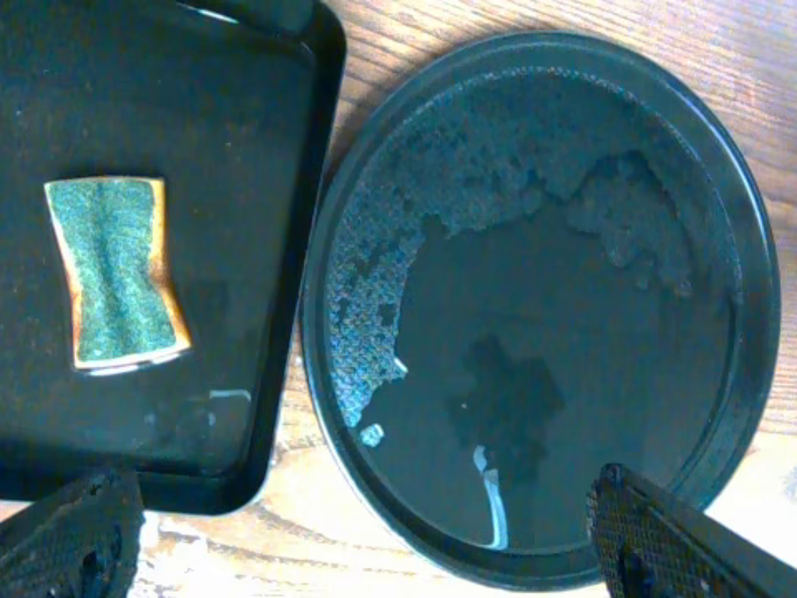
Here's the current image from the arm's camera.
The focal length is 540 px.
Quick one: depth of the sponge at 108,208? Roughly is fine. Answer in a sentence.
From the viewpoint of this photo, the sponge at 108,208 is 26 centimetres away.

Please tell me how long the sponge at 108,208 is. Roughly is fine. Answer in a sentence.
The real-world length of the sponge at 108,208 comes to approximately 9 centimetres.

